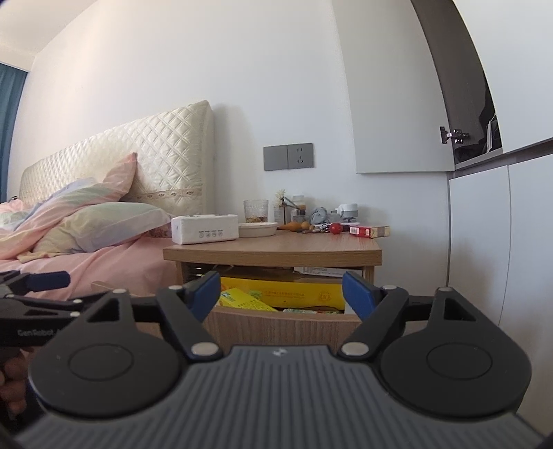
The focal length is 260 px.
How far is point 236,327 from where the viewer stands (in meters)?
0.200

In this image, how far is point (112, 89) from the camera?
1040 millimetres

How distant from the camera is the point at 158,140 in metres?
0.819

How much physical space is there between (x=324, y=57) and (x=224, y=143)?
48.4 centimetres

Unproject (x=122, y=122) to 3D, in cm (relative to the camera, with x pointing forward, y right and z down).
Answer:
(101.4, -76.3, -44.0)

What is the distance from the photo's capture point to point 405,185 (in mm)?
759

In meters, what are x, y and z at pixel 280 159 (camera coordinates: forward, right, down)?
(0.852, -0.002, -0.182)

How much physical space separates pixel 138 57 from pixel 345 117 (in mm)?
1092

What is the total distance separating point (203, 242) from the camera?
0.517m

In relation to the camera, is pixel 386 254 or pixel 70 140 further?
pixel 70 140

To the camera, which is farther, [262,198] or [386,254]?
[262,198]

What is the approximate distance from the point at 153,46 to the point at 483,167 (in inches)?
57.09

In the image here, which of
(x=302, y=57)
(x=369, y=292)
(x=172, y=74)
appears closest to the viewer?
(x=369, y=292)

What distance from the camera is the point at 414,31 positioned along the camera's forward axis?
0.684m

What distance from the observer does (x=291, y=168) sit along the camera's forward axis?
84.4 cm

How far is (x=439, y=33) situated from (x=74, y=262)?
4.261ft

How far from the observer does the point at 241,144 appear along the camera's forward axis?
88.3 centimetres

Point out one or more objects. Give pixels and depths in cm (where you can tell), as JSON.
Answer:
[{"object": "shallow dish", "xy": [258, 230], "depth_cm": 62.0}, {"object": "red ball", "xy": [335, 228], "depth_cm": 59.7}, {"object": "glass", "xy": [256, 211]}]
